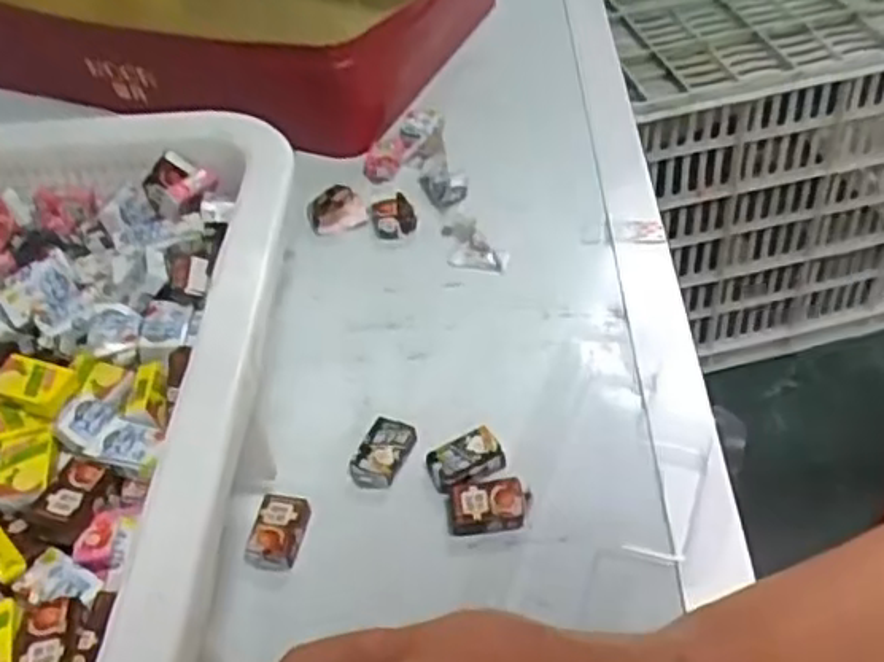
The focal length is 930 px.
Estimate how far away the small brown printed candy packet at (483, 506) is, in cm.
32.6
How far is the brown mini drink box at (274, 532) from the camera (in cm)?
32.5
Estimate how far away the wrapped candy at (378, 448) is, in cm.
34.6
